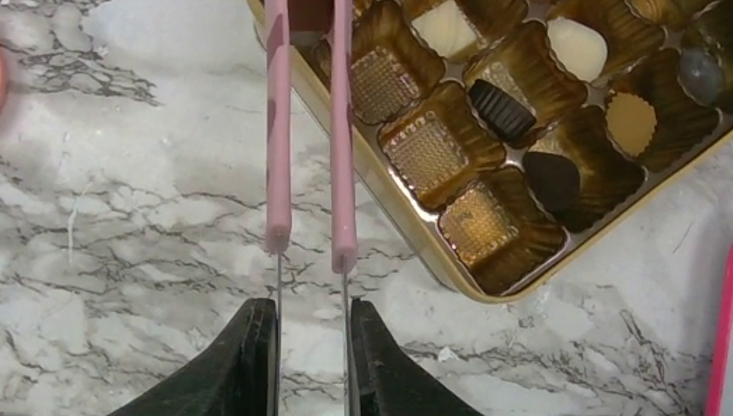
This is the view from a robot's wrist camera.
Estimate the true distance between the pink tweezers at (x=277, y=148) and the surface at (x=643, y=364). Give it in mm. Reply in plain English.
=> distance from the pink tweezers at (x=277, y=148) to the surface at (x=643, y=364) is roughly 247 mm
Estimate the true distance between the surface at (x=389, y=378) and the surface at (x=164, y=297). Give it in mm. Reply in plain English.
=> distance from the surface at (x=389, y=378) to the surface at (x=164, y=297) is roughly 225 mm
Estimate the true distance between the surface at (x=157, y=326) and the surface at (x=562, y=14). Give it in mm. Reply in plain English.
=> distance from the surface at (x=157, y=326) to the surface at (x=562, y=14) is roughly 240 mm
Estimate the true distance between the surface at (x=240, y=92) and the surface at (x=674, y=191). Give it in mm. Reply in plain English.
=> distance from the surface at (x=240, y=92) to the surface at (x=674, y=191) is roughly 227 mm
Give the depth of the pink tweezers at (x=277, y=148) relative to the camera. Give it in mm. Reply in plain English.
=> The pink tweezers at (x=277, y=148) is at a depth of 158 mm.
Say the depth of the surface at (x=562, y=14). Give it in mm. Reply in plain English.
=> Seen from the camera, the surface at (x=562, y=14) lies at a depth of 284 mm.
